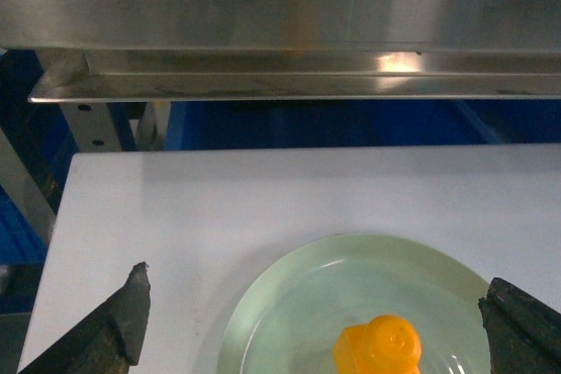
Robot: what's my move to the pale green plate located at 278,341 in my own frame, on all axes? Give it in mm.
7 mm to the left, 114 mm down, 86 mm forward.
